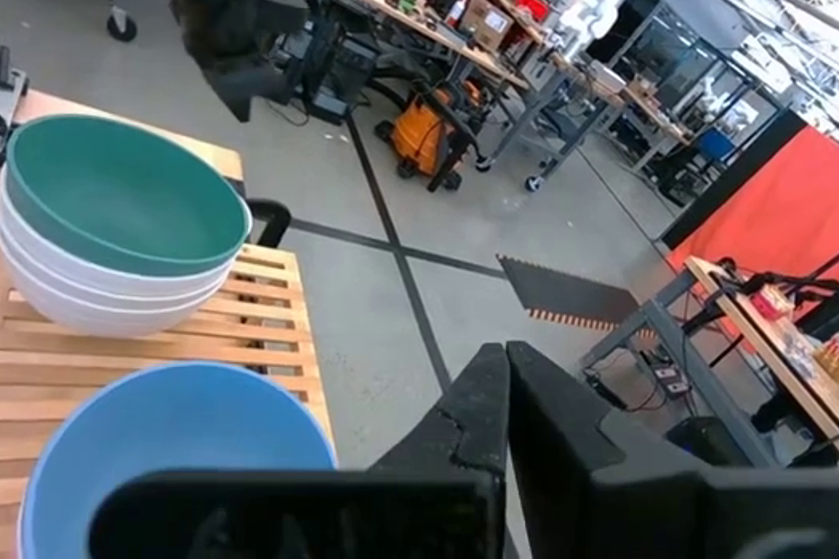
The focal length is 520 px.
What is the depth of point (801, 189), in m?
3.96
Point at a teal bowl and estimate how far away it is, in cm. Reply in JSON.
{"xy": [116, 193], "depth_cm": 40.2}
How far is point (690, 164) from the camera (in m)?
5.94
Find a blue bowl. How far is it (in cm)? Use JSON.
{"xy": [189, 415], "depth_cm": 31.3}
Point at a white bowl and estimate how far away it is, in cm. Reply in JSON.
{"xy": [90, 276], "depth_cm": 31.0}
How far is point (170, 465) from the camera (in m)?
0.31
